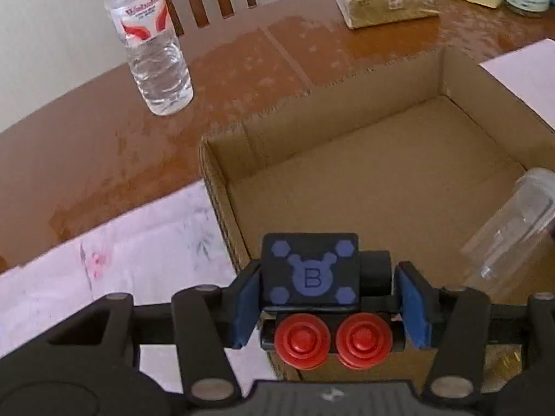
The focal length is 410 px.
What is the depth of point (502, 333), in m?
0.092
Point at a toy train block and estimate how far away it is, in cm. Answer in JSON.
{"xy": [311, 271], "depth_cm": 13.5}
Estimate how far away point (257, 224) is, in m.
0.329
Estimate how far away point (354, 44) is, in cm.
49.7
